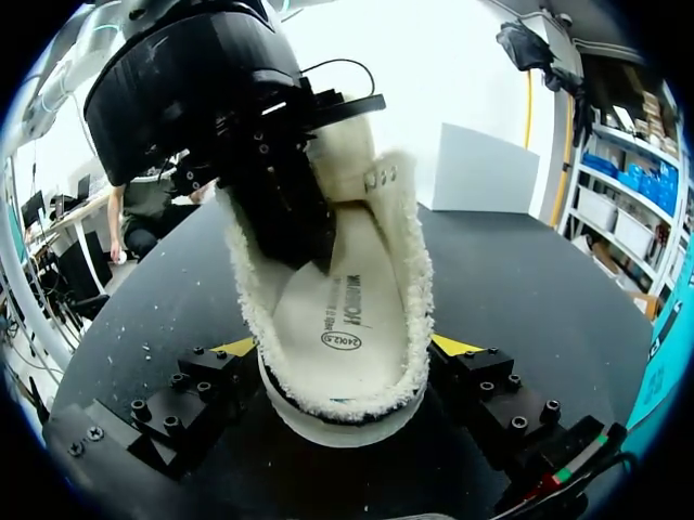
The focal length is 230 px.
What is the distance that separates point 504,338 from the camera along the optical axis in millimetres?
125

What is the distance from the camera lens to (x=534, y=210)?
1.547m

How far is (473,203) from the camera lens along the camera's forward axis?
354 millimetres

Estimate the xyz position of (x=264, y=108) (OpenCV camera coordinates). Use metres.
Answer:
(-0.039, -0.068, 0.084)

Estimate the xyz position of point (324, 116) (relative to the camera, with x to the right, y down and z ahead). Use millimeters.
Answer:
(-11, -68, 94)

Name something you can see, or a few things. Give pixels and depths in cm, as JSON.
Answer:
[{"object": "insole", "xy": [347, 319], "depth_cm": 10.9}]

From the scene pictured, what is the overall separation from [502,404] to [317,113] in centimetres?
13.8

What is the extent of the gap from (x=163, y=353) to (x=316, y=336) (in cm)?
10.7

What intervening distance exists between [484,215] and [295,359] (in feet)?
1.272

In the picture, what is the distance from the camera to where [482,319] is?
14.3cm

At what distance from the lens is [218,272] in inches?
7.15

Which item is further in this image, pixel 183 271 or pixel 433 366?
pixel 183 271

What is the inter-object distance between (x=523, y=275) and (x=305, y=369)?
0.232 m

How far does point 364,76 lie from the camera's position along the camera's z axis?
1063 mm

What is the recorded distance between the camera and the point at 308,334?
10.0cm

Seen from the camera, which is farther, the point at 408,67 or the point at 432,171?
the point at 408,67

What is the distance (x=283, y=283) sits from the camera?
0.431 ft

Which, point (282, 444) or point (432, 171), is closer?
point (282, 444)
